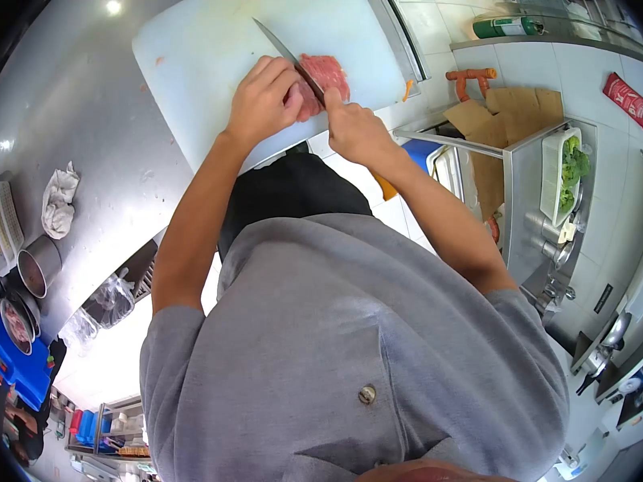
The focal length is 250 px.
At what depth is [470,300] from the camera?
20.4cm

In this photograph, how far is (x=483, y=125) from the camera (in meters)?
1.023

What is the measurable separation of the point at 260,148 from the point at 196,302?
0.837 ft

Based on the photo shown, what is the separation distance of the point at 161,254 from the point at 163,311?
0.234 feet

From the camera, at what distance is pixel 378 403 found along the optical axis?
0.135m

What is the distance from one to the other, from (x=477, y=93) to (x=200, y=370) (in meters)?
1.695

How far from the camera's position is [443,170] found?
40.99 inches

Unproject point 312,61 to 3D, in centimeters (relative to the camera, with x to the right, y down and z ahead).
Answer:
(-1.6, -27.5, 30.3)

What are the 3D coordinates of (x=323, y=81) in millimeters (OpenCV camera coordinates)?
(1, -244, 320)

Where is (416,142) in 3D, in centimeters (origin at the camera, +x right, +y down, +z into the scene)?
(54.2, -57.3, 127.4)

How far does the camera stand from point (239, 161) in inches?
11.59

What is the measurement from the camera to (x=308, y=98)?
12.66 inches

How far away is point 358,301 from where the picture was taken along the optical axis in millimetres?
187

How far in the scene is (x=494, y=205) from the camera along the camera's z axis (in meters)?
1.281

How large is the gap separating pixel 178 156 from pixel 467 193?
132.4 cm

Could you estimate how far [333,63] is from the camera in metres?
0.320

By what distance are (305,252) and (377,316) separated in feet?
0.387
